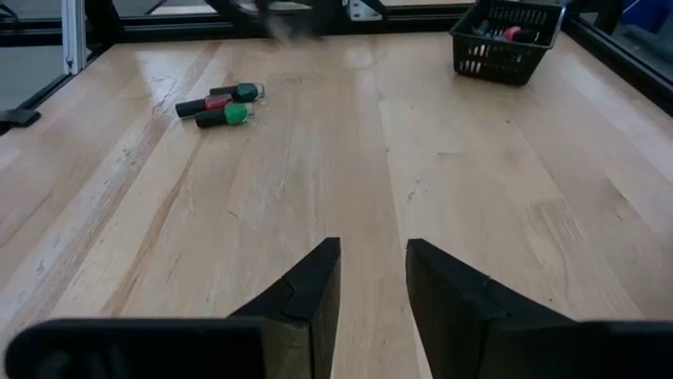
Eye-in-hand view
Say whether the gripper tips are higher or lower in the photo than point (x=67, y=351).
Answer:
In the photo, the gripper tips appear higher than point (x=67, y=351).
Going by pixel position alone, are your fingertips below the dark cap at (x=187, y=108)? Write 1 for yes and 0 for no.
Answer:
1.
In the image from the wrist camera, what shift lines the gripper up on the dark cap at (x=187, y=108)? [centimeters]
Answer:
Along its own axes, the gripper should go toward the dark cap at (x=187, y=108) by 17.9 cm left and 1.0 cm up.
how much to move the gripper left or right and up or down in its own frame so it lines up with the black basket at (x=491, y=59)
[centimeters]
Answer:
The sideways and vertical offset from the gripper's axis to the black basket at (x=491, y=59) is 16.6 cm right and 6.1 cm up.
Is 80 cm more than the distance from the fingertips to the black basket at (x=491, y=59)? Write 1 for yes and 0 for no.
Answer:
1
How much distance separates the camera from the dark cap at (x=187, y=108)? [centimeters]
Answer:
The range from the camera to the dark cap at (x=187, y=108) is 37.5 cm.
